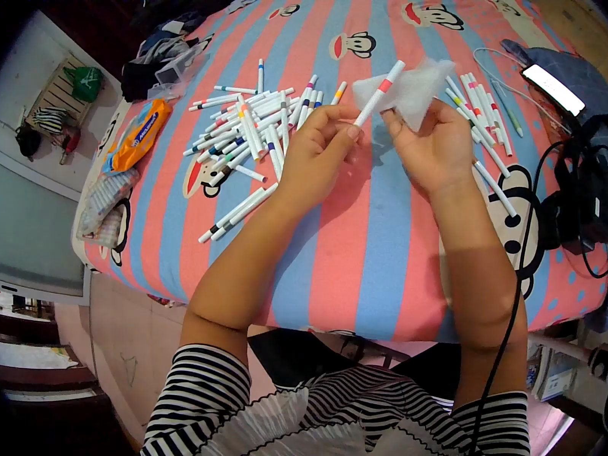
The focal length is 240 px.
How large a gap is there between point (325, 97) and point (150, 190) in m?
0.382

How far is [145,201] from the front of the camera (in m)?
0.395

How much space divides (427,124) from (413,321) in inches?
9.35

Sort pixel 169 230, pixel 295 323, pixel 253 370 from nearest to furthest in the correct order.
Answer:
1. pixel 295 323
2. pixel 169 230
3. pixel 253 370

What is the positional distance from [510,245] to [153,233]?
1.869 feet

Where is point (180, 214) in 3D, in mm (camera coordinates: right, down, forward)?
(-212, -23, 363)

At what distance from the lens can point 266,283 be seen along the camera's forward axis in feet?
0.951

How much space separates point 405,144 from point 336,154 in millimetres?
79

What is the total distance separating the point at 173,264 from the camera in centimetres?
35.4

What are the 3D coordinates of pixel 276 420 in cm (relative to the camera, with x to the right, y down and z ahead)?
(-3.0, 18.5, 16.8)

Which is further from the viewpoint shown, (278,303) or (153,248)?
(153,248)

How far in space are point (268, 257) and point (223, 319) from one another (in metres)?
0.096

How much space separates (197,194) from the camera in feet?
1.192

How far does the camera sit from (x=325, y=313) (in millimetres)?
291

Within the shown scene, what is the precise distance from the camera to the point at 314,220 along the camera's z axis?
0.306 metres

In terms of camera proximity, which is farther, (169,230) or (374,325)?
(169,230)

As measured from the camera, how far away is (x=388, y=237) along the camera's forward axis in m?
0.271

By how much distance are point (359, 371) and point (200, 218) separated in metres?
0.401

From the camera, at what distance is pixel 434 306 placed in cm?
24.7

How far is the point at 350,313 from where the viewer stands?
281mm

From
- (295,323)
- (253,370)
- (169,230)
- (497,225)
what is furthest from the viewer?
(253,370)

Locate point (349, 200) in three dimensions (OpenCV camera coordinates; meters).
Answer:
(0.058, -0.035, 0.295)
